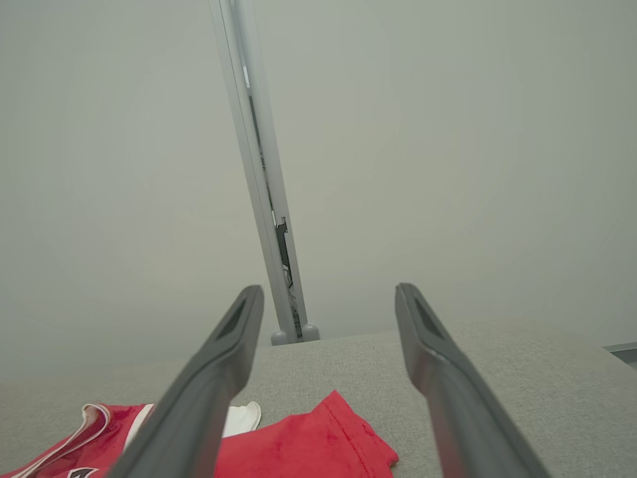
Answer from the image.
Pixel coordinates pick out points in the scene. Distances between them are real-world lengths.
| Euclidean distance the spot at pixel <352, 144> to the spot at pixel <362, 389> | 0.481 metres |
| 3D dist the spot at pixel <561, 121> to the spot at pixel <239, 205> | 0.662 metres |
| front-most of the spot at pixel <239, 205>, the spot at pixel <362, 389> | the spot at pixel <362, 389> |
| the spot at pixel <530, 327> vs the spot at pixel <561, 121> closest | the spot at pixel <530, 327> |
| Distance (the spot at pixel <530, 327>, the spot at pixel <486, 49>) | 0.511 metres |
